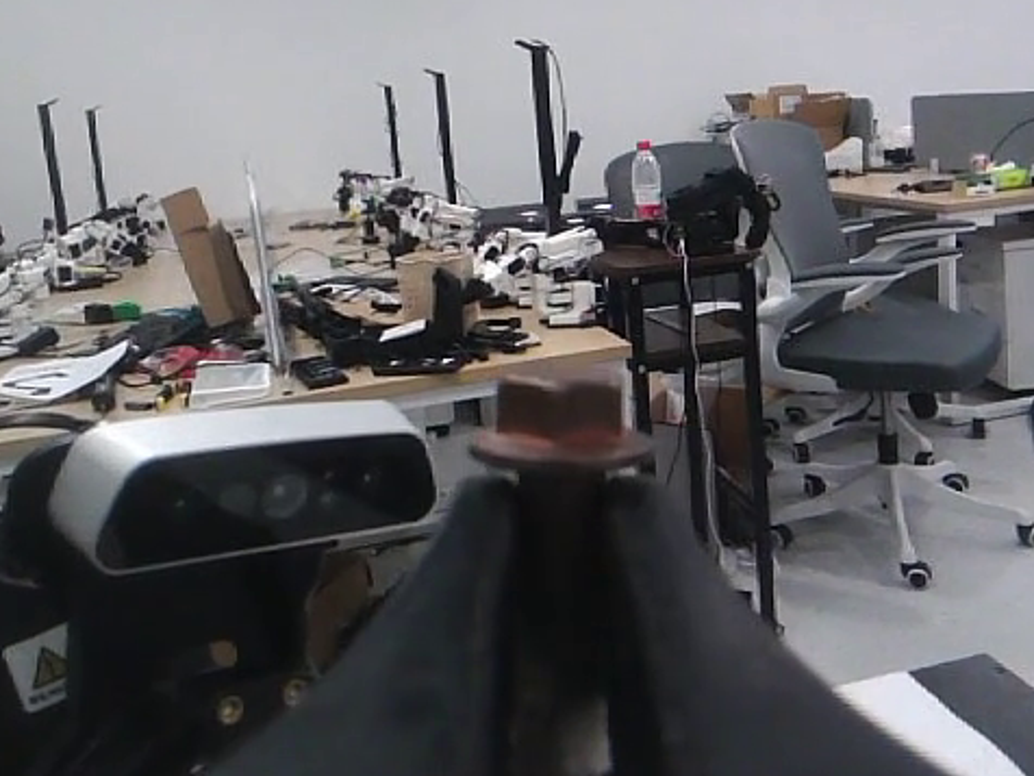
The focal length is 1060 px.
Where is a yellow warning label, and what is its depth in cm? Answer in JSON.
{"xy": [51, 670], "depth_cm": 22.5}
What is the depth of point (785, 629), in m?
2.206
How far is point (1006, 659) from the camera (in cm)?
204.5
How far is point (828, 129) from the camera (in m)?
4.416
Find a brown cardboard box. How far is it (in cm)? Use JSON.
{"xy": [205, 246], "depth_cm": 213.6}
